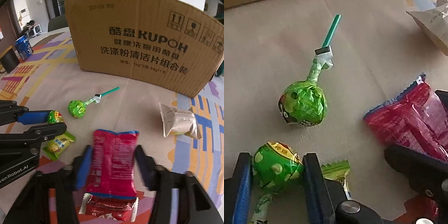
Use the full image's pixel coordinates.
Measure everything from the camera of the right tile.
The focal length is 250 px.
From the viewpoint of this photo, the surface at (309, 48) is 15.8 cm away.
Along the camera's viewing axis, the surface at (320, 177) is 10.1 cm out.
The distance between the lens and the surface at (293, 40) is 15.7 cm.
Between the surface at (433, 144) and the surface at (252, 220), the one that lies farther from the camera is the surface at (433, 144).
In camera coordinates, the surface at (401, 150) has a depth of 13.0 cm.
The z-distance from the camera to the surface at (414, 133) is 13.9 cm.
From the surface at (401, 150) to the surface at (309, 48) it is 8.6 cm.
